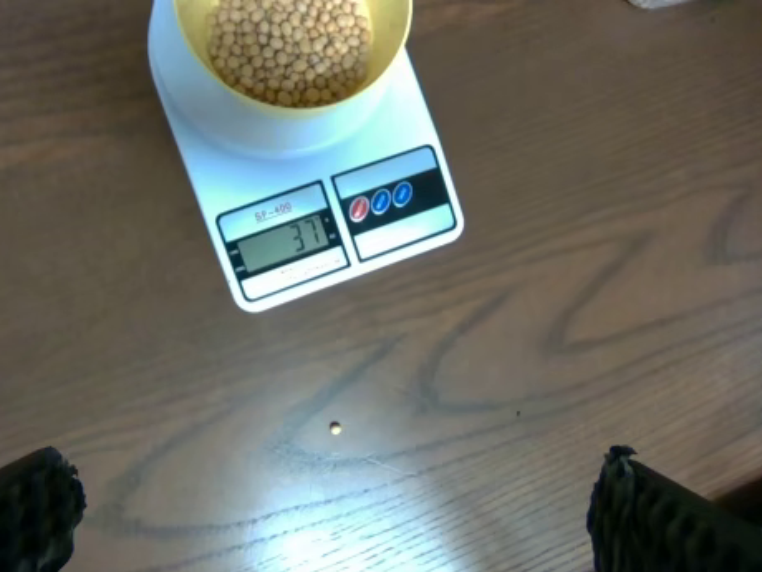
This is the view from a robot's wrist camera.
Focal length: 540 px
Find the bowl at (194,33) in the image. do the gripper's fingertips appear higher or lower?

lower

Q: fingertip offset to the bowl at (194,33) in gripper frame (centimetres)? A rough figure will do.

left by 8, then up by 7, then forward by 24

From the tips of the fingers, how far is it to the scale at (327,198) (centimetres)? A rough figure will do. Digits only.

25

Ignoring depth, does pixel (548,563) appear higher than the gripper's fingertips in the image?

no

